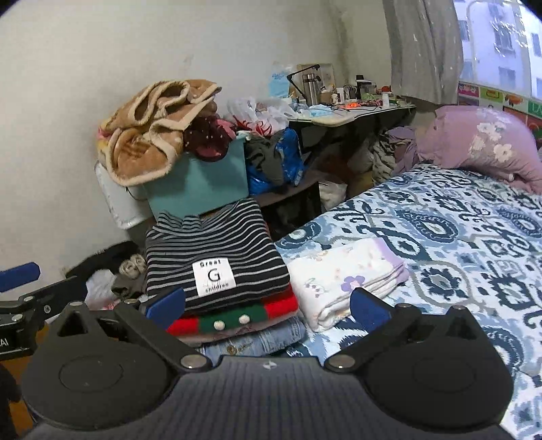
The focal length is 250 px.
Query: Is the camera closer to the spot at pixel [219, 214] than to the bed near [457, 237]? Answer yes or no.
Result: Yes
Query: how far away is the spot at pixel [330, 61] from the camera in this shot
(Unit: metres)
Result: 1.578
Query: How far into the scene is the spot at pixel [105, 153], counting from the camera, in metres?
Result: 0.826
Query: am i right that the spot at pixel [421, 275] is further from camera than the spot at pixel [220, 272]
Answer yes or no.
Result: Yes
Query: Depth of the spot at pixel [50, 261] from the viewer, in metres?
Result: 0.991
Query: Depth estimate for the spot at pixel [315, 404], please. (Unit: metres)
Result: 0.042
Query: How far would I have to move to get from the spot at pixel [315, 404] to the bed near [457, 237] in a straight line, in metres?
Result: 0.691
